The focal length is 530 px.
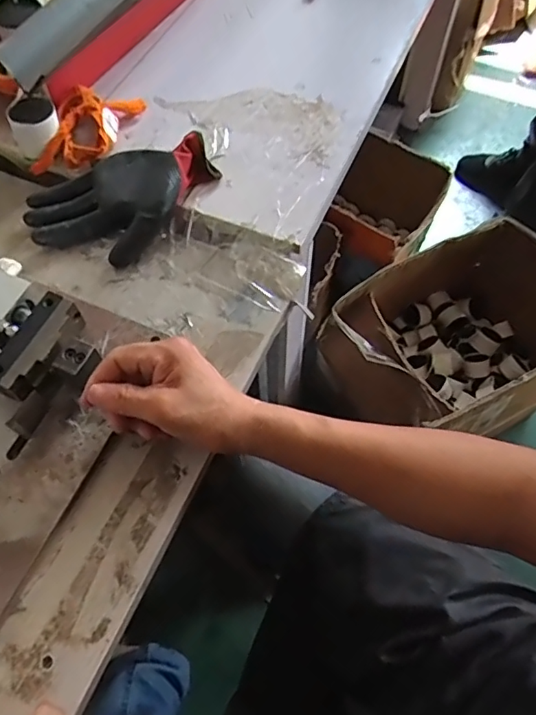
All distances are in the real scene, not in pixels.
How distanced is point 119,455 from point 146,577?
103 millimetres

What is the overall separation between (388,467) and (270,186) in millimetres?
330

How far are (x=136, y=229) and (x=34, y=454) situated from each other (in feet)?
0.793

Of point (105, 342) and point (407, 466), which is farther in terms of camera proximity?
point (105, 342)

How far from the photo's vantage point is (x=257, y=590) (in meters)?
1.000

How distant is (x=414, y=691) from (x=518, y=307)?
100.0 cm

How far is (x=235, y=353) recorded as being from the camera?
50.7 centimetres

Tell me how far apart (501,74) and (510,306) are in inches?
46.30

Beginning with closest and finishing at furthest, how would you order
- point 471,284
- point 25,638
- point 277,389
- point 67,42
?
point 25,638
point 67,42
point 277,389
point 471,284

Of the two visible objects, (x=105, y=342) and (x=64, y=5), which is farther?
(x=64, y=5)

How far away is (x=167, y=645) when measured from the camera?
3.156ft

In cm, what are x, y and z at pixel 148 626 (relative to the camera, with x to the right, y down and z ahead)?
(-21.8, 49.3, 96.8)

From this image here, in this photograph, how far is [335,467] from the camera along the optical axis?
0.428m

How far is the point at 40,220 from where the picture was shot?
22.61 inches

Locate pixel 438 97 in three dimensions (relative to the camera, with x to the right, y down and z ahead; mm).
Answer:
(533, -813, 1657)

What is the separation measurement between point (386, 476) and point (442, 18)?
4.798 feet

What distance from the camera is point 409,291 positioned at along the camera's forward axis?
119.2cm

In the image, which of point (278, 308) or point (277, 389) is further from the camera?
point (277, 389)

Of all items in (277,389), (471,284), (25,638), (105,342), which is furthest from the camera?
(471,284)

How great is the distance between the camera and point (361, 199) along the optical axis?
1.444 m

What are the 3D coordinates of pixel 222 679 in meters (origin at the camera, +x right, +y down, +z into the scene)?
(-0.082, 0.578, 0.949)

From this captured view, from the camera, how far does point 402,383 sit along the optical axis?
2.955 feet

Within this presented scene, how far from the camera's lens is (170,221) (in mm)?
564
